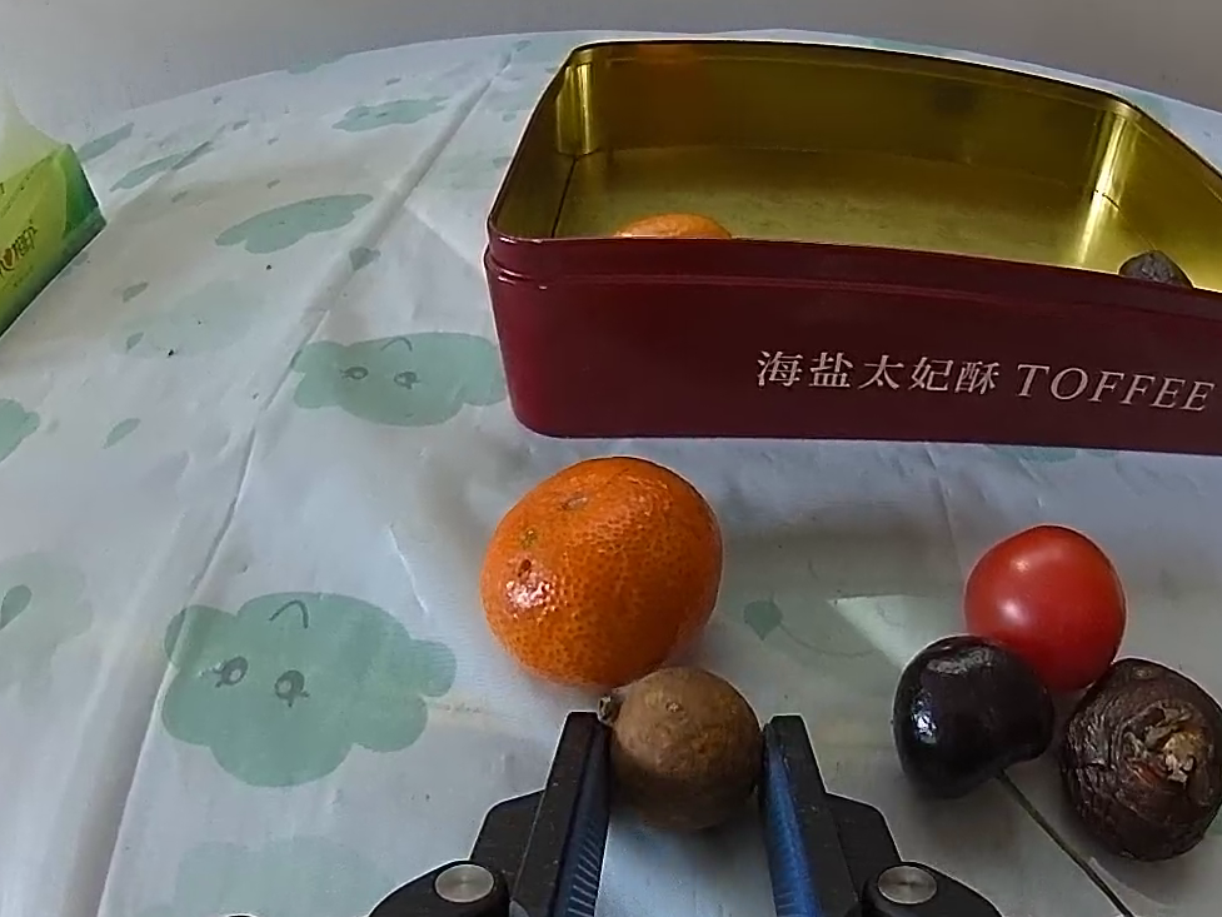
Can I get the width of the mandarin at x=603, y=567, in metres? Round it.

0.04 metres or so.

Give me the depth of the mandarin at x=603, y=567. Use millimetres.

Roughly 119 millimetres from the viewpoint.

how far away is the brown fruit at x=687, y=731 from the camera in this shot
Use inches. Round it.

I'd say 4 inches.

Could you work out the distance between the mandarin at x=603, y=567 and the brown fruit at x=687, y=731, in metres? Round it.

Roughly 0.03 metres.

